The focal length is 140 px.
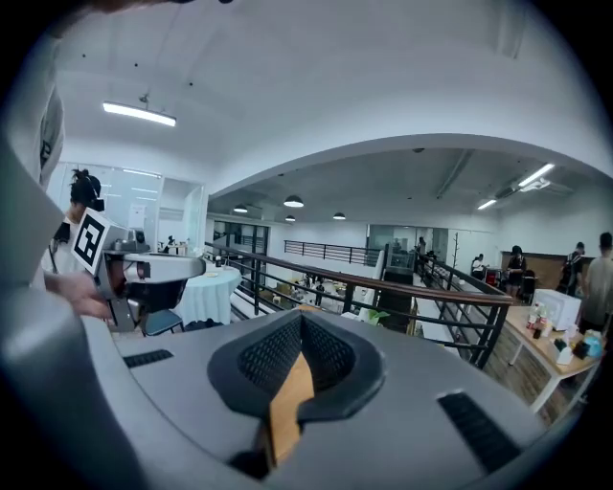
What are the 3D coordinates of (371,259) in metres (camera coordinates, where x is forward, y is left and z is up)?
(5.569, -2.711, -0.755)

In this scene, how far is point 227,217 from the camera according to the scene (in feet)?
17.54

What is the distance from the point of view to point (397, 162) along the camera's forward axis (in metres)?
2.82

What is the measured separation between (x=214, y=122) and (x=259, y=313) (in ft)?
11.08

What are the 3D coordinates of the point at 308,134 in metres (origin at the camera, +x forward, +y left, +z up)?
(1.341, -0.047, 1.141)

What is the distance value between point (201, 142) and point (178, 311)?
3161 millimetres

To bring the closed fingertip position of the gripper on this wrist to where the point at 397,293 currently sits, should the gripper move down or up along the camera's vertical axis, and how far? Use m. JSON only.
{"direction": "down", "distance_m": 0.338}

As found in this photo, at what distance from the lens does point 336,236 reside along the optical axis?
6261mm

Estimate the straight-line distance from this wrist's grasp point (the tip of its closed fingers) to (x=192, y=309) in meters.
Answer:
1.64

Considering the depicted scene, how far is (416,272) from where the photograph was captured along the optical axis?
175.02 inches

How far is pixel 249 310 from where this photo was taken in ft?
6.46

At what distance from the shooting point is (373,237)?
220.39 inches

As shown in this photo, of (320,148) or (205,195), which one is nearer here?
(320,148)

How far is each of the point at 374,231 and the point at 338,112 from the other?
5162 mm

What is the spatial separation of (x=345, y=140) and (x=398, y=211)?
4.63 meters

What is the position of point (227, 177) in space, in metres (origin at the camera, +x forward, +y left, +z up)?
(2.408, 1.444, 1.199)

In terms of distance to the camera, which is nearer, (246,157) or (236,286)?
(236,286)

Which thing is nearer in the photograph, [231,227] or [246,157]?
[246,157]

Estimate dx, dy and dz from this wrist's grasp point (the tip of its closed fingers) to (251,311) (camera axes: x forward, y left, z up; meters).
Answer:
(1.840, 0.776, -0.984)

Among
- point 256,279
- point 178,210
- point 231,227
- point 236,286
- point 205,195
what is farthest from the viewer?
point 231,227

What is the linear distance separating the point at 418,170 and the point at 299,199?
3169mm

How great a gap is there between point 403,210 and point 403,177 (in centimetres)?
149.3

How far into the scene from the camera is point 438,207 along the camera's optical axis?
379.6 cm

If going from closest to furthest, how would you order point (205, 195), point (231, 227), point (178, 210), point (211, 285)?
point (211, 285)
point (205, 195)
point (178, 210)
point (231, 227)

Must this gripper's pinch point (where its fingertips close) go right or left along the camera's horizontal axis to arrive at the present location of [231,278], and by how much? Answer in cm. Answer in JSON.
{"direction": "left", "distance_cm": 84.2}

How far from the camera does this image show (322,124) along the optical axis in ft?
4.09

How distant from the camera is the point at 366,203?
5.21m
